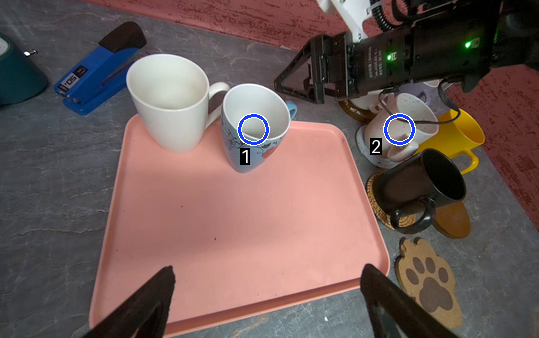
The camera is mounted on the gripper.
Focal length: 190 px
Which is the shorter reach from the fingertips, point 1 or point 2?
Point 1 is the closer one.
